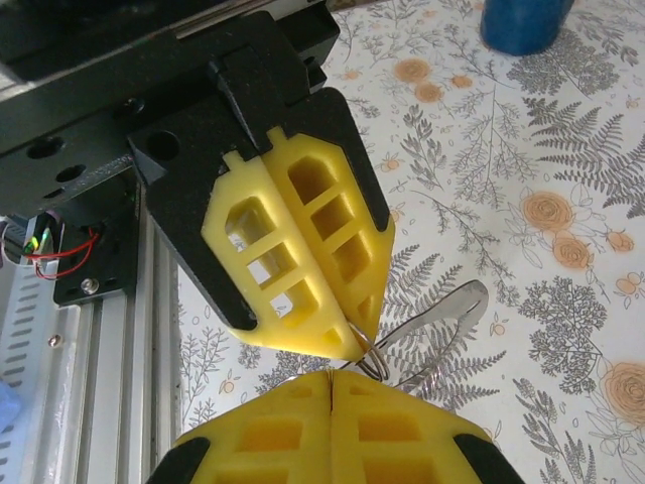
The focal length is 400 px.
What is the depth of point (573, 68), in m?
0.411
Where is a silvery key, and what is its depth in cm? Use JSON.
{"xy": [443, 315], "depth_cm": 29.4}
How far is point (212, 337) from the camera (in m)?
0.310
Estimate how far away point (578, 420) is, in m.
0.252
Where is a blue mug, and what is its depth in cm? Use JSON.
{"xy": [519, 20], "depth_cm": 39.1}
